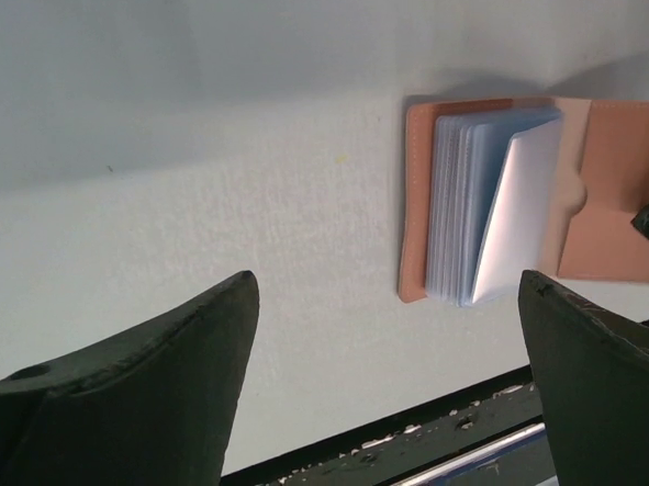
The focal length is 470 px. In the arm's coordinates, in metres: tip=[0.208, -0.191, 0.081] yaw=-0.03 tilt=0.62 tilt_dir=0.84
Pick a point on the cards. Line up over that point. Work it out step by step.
Cards: pixel (495, 206)
Going straight down, the gripper lands at: (318, 202)
Offset right in the image ≈ 0.077 m
Offset up in the image ≈ -0.006 m
Image right, in the arm's axes = (cos(yaw), sin(yaw)) = (cos(-0.03), sin(-0.03)) = (1.000, -0.030)
Image up, in the arm's axes = (-sin(yaw), cos(yaw)) = (0.030, 1.000)
Move = offset right × image right + offset up × image up = 0.077 × (1.000, -0.030) + (-0.006) × (0.030, 1.000) = (0.077, -0.008) m
New position = tip + move = (0.208, -0.191) + (0.077, -0.008) = (0.285, -0.199) m
Distance to move = √(0.077² + (-0.008)²) = 0.077 m
Lined up to begin with (within 0.02 m)? 0.077 ≥ 0.02, so no
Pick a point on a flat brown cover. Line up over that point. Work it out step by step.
Flat brown cover: pixel (627, 195)
Going straight down, the gripper lands at: (318, 202)
Offset right in the image ≈ 0.160 m
Offset up in the image ≈ -0.012 m
Image right, in the arm's axes = (cos(yaw), sin(yaw)) = (cos(-0.03), sin(-0.03)) = (1.000, -0.030)
Image up, in the arm's axes = (-sin(yaw), cos(yaw)) = (0.030, 1.000)
Move = offset right × image right + offset up × image up = 0.160 × (1.000, -0.030) + (-0.012) × (0.030, 1.000) = (0.160, -0.017) m
New position = tip + move = (0.208, -0.191) + (0.160, -0.017) = (0.368, -0.208) m
Distance to move = √(0.160² + (-0.017)²) = 0.161 m
Lined up to begin with (within 0.02 m)? 0.161 ≥ 0.02, so no
